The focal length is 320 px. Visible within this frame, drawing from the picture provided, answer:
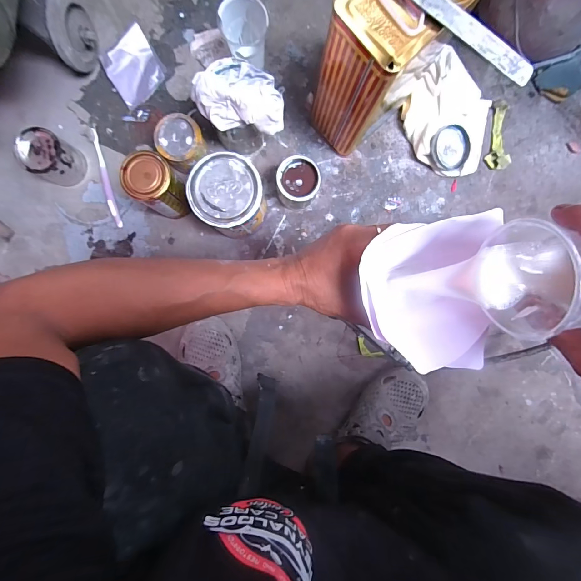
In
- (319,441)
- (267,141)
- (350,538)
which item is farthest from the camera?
(267,141)

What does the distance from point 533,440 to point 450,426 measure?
0.17 metres

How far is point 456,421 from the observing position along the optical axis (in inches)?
24.51

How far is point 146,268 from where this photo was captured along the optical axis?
9.96 inches

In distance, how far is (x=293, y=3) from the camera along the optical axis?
1.938 feet

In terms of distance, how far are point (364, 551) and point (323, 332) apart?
0.38 meters

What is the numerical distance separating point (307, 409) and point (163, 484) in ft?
1.45

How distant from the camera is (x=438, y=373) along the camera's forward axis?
62.2 centimetres

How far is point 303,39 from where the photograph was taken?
590mm

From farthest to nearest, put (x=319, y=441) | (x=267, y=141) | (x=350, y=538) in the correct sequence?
(x=267, y=141) → (x=319, y=441) → (x=350, y=538)

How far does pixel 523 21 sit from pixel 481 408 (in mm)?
680

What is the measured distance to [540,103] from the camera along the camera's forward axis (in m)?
0.61

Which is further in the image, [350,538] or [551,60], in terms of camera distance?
[551,60]

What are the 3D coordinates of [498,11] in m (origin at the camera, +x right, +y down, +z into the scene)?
(0.360, -0.483, 0.554)

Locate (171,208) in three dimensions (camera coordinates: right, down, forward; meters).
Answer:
(-0.199, -0.136, 0.532)

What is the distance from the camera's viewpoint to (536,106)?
0.61 metres

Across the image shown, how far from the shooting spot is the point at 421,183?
60.6cm

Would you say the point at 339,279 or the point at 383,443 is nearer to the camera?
the point at 339,279

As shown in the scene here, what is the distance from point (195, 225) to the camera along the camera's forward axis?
1.958 feet

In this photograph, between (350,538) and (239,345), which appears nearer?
(350,538)

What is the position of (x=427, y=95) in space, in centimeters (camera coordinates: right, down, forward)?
(24.3, -34.6, 56.7)

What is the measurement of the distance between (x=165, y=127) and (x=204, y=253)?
0.710 feet

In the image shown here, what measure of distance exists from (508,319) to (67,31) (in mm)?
714
